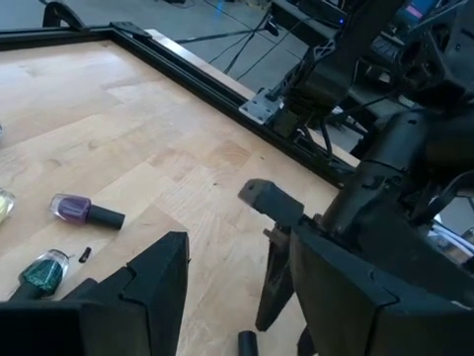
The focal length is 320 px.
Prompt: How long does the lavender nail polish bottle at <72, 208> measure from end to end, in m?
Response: Roughly 0.061m at its longest.

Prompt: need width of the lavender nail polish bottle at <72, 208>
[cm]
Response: My estimate is 2.1cm.

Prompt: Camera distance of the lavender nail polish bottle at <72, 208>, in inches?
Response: I'd say 10.7in.

